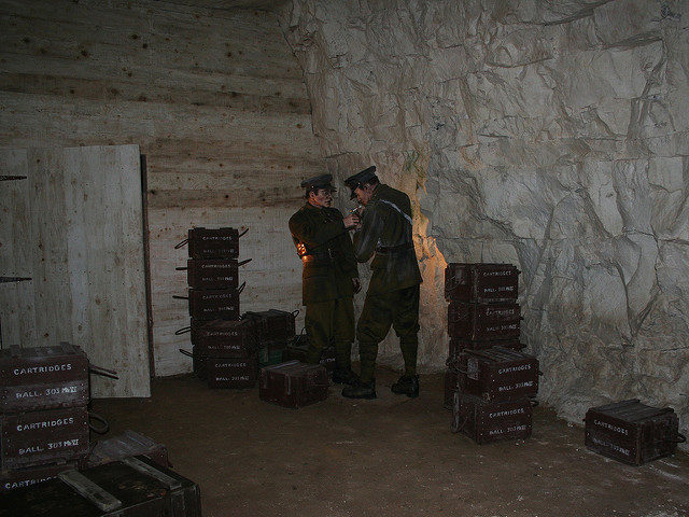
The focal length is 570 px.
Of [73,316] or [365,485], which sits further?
[73,316]

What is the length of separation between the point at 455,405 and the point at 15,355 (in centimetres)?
306

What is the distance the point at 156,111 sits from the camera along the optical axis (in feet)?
20.4

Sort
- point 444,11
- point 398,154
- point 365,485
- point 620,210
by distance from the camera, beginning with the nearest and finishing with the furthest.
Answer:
point 365,485, point 620,210, point 444,11, point 398,154

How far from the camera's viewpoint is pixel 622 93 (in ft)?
13.7

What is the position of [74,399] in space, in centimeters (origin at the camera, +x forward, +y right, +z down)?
(351, -165, 86)

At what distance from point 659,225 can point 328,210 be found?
3.05 meters

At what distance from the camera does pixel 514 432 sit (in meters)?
4.25

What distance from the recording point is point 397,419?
483cm

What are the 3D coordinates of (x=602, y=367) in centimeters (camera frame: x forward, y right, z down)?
(460, 207, 88)

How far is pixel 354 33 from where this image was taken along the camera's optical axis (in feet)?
20.3

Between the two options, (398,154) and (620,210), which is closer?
(620,210)

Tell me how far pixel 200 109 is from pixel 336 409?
3.65m

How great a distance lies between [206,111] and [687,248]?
4.93 meters

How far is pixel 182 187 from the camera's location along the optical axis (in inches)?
251

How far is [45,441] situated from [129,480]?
1.04m

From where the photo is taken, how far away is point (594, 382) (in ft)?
15.3

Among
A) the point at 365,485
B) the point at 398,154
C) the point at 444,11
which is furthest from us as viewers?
the point at 398,154

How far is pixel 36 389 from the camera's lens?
3.42 meters

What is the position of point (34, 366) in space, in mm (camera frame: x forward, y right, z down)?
(3422, -1850, 647)

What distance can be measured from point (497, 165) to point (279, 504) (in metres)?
3.40

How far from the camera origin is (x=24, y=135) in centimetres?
565
